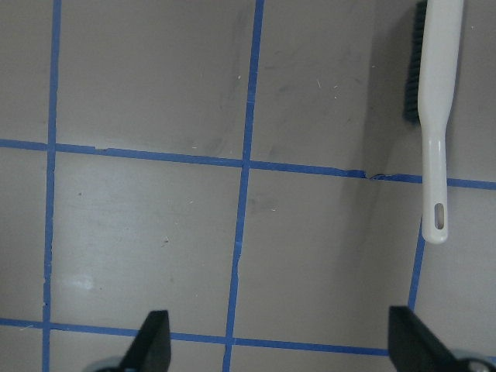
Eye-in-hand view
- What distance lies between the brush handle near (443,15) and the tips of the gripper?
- around 0.385 meters
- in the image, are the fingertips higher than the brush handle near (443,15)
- no
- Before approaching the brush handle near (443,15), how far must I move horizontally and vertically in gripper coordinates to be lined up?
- right by 0.194 meters; up by 0.218 meters
